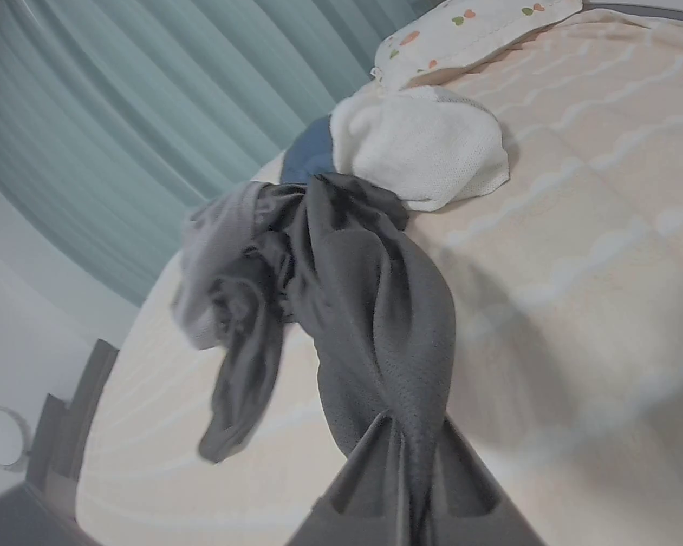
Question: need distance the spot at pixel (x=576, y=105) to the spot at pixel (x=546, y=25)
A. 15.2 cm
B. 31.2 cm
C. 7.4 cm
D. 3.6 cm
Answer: B

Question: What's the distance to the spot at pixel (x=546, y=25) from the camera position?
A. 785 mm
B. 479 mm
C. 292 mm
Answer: C

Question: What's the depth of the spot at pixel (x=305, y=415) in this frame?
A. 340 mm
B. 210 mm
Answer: B

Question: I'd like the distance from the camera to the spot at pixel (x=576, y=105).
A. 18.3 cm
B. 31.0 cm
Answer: A

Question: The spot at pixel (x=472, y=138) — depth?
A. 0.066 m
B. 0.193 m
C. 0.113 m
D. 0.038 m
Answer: B

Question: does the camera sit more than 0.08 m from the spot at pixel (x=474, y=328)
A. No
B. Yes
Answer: B

